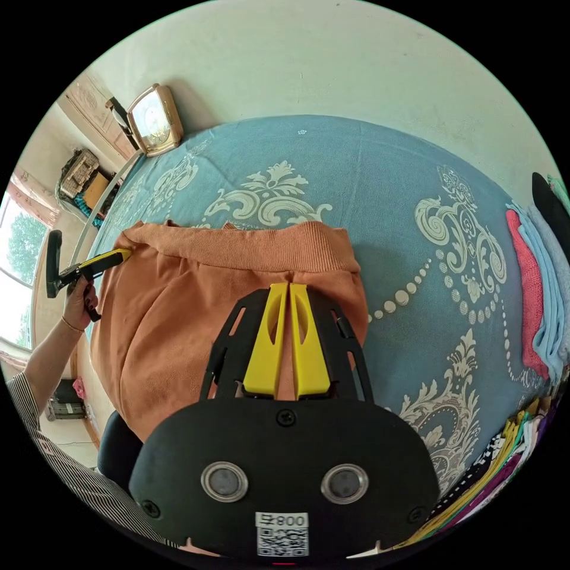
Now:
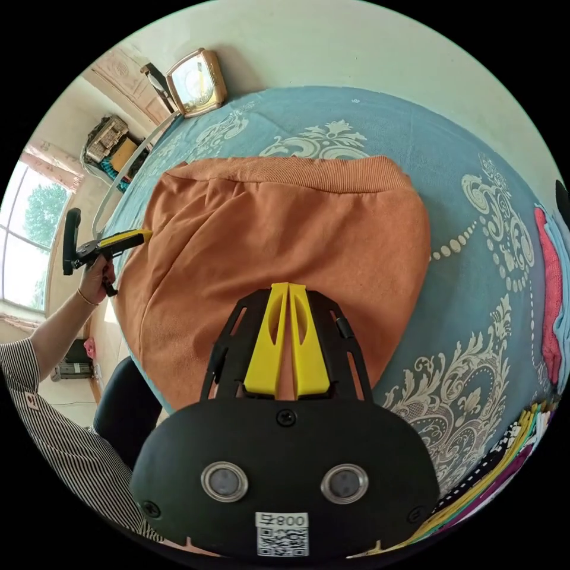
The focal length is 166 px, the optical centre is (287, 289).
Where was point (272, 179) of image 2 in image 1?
[208, 261]
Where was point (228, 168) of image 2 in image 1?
[171, 243]
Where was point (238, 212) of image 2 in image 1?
[184, 294]
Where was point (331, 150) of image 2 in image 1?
[270, 204]
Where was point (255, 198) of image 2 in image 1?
[196, 278]
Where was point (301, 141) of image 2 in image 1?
[242, 195]
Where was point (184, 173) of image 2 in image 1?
[138, 237]
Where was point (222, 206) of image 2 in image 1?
[169, 288]
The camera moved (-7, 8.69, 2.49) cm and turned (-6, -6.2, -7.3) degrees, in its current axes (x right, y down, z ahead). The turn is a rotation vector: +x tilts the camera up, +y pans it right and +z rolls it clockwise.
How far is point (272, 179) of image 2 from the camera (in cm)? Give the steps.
Same point in image 1: (208, 261)
Lens distortion: too large to triangulate
Estimated depth ≈ 24.2 cm
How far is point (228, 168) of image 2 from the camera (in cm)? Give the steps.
Same point in image 1: (171, 243)
Lens distortion: too large to triangulate
Estimated depth ≈ 26.9 cm
